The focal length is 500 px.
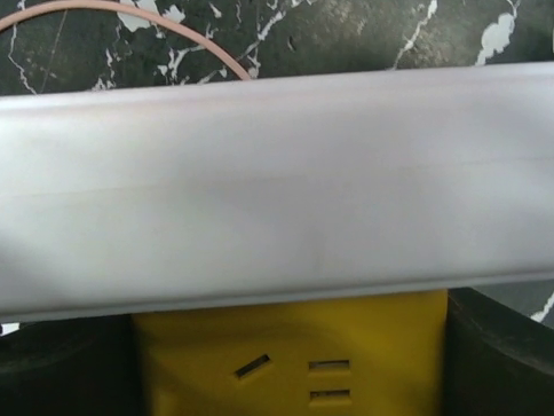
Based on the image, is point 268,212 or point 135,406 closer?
point 268,212

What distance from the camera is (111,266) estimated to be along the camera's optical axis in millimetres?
73

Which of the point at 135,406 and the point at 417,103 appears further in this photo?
the point at 135,406

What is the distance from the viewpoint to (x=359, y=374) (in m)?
0.094

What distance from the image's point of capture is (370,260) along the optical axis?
0.073 m

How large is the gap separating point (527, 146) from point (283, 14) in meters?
0.118

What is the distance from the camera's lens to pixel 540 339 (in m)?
0.077

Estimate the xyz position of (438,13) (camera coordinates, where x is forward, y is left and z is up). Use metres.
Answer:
(0.158, -0.053, 0.064)

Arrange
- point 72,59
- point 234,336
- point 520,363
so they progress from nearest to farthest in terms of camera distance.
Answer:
1. point 520,363
2. point 234,336
3. point 72,59

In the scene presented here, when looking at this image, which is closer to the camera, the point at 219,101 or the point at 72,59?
the point at 219,101

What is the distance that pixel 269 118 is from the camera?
0.227 ft

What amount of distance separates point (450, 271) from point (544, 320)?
132 mm

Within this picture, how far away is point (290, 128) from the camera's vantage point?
0.228 ft

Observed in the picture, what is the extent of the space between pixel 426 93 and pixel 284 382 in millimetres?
58

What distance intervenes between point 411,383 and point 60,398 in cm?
6.2

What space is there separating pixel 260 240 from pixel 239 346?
29mm

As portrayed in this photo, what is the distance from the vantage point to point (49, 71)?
18.7 centimetres

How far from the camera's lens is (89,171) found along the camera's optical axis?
0.230 feet

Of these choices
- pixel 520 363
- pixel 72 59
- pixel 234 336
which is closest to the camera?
pixel 520 363

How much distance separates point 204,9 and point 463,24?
0.288 ft

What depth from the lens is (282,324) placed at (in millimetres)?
91

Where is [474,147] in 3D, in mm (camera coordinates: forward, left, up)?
(70, -29, 9)

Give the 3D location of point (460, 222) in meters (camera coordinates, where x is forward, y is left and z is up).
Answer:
(0.072, -0.027, -0.002)
